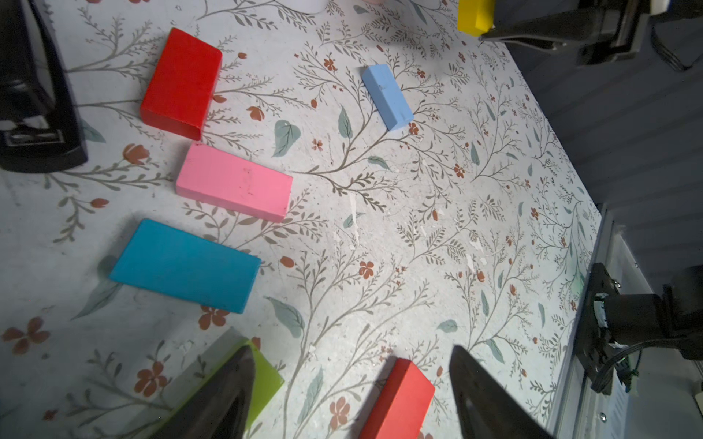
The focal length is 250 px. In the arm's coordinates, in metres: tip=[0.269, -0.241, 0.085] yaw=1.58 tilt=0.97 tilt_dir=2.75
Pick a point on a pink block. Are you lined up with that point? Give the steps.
Pink block: at (220, 180)
Going straight down, the gripper lands at: (295, 346)
Offset right in the image ≈ -0.057 m
Offset up in the image ≈ 0.085 m
Image right, in the arm's axes = (cos(yaw), sin(yaw)) = (cos(1.58), sin(1.58)) = (-0.009, 1.000)
Image up, in the arm's axes = (-sin(yaw), cos(yaw)) = (-1.000, -0.009)
Move = offset right * image right + offset up * image up = -0.057 * (-0.009, 1.000) + 0.085 * (-1.000, -0.009) = (-0.084, -0.058) m
New position = tip + move = (0.269, -0.241) + (-0.084, -0.058) = (0.185, -0.299) m
Distance to move = sqrt((-0.084)^2 + (-0.058)^2) = 0.102 m
Lined up (within 0.02 m)? 0.102 >= 0.02, so no
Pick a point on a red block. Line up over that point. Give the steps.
Red block: at (174, 107)
Going straight down, the gripper lands at: (295, 346)
Offset right in the image ≈ -0.087 m
Offset up in the image ≈ 0.120 m
Image right, in the arm's axes = (cos(yaw), sin(yaw)) = (cos(1.58), sin(1.58)) = (-0.009, 1.000)
Image up, in the arm's axes = (-sin(yaw), cos(yaw)) = (-1.000, -0.009)
Move = offset right * image right + offset up * image up = -0.087 * (-0.009, 1.000) + 0.120 * (-1.000, -0.009) = (-0.119, -0.088) m
New position = tip + move = (0.269, -0.241) + (-0.119, -0.088) = (0.150, -0.329) m
Distance to move = sqrt((-0.119)^2 + (-0.088)^2) = 0.148 m
Lined up before moving (within 0.02 m)? 0.148 >= 0.02, so no
